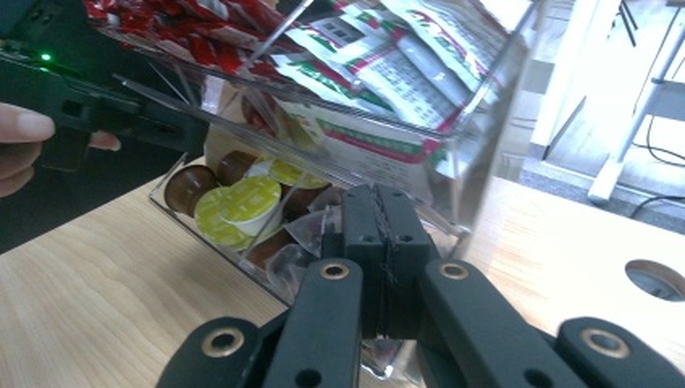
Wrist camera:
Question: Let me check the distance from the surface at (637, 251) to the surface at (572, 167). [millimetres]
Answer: 1459 mm

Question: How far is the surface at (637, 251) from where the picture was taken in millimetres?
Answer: 349 mm

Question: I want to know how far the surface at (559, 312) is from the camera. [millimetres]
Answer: 297 mm

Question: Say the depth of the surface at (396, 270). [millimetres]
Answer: 80 mm

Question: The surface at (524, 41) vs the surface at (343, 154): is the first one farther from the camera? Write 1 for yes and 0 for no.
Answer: 0

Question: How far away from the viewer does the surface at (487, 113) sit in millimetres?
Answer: 168 mm

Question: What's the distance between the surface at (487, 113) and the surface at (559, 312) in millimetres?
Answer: 223 mm

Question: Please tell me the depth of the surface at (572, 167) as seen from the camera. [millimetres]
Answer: 1587 mm

